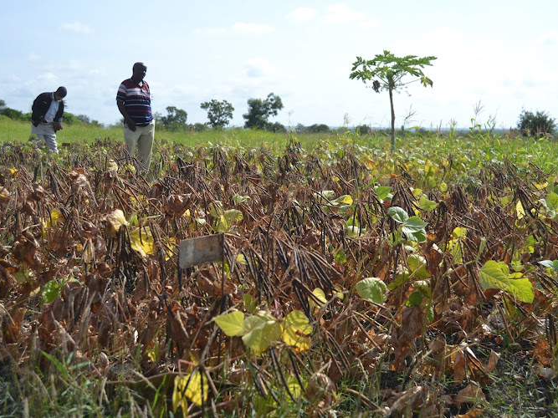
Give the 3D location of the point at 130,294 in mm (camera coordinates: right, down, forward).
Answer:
(-606, 351, 2174)

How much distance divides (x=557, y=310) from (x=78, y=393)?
1.80m

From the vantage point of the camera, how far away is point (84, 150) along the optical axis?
23.0ft

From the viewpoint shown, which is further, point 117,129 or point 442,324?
point 117,129

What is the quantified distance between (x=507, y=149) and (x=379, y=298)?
20.8ft

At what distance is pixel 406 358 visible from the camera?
191 centimetres

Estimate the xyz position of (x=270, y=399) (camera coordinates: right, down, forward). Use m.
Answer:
(-0.02, 0.51, 1.43)

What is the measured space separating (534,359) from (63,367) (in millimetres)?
1614

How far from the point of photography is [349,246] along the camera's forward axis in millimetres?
2124

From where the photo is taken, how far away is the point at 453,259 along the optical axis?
1873 mm

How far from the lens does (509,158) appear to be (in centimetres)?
574

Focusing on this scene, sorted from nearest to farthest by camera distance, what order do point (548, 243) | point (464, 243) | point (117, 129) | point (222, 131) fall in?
point (464, 243)
point (548, 243)
point (222, 131)
point (117, 129)

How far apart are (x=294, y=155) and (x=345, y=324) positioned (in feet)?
9.07

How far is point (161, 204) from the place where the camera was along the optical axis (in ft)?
8.04

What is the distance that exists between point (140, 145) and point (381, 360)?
6.26m

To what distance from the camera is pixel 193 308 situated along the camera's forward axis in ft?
5.18

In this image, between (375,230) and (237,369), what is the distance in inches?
37.0

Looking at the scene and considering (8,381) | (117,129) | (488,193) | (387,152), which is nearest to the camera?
(8,381)

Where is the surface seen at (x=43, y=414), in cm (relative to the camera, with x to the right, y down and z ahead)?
(-60, 52, 134)

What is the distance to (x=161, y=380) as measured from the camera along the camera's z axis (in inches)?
56.5

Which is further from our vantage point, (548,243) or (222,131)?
(222,131)

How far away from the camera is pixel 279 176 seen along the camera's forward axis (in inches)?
148
